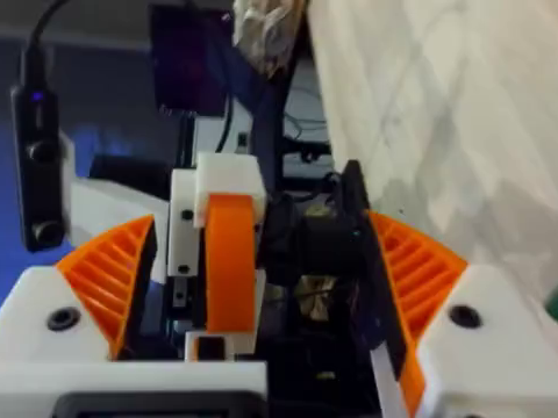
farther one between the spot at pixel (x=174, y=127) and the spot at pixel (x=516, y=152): the spot at pixel (x=174, y=127)
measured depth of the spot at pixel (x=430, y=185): 0.339 metres
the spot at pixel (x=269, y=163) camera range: 0.907 metres
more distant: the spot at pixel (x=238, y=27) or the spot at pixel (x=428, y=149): the spot at pixel (x=238, y=27)
